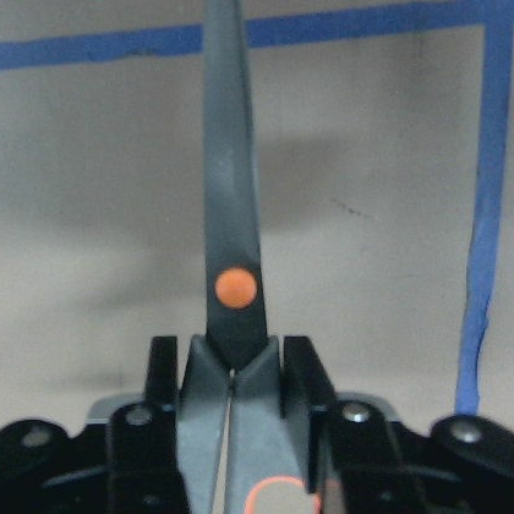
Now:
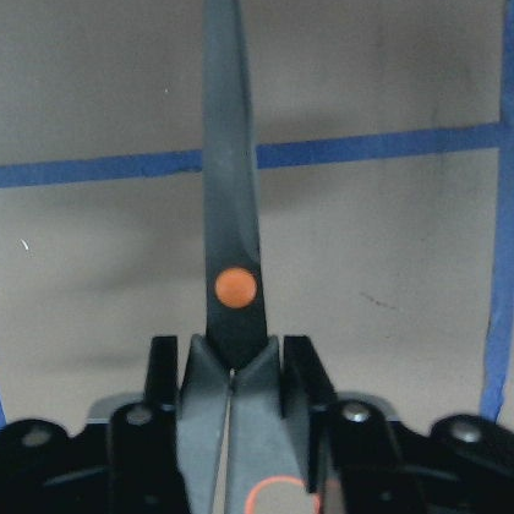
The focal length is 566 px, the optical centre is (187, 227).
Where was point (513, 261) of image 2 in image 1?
[500, 157]
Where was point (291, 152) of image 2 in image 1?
[254, 30]
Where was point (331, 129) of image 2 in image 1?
[297, 2]
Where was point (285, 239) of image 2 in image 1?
hidden
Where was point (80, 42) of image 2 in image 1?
out of view
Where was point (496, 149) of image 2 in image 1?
[481, 24]
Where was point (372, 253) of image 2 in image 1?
[344, 149]
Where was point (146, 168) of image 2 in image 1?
[91, 50]
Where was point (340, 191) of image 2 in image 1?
[308, 76]
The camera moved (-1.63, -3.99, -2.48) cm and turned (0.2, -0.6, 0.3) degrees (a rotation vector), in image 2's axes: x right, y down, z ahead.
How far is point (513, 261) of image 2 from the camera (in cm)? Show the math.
Match in image 1: (500, 157)
Lens distortion: small
With the camera's turn undone = (500, 157) rotated by (-0.2, 0.6, -0.3) degrees = (507, 157)
Shift in y = 157 - 261 = -104 px
Pixels from centre = 157 - 227 = -70 px
Depth = (focal length * move down - pixels from centre * move ahead) / shift = (566 * (-3.99) - (-70) * (-2.48)) / (-104) = (-2258.34 - 173.6) / (-104) = -2431.94 / (-104) = 23.4 cm
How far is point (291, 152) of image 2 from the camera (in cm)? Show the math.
Match in image 1: (254, 30)
Lens distortion: small
With the camera's turn undone = (254, 30) rotated by (-0.2, 0.6, -0.3) degrees = (259, 32)
Shift in y = 32 - 152 = -120 px
Pixels from centre = 32 - 227 = -195 px
Depth = (focal length * move down - pixels from centre * move ahead) / shift = (566 * (-3.99) - (-195) * (-2.48)) / (-120) = (-2258.34 - 483.6) / (-120) = -2741.94 / (-120) = 22.8 cm
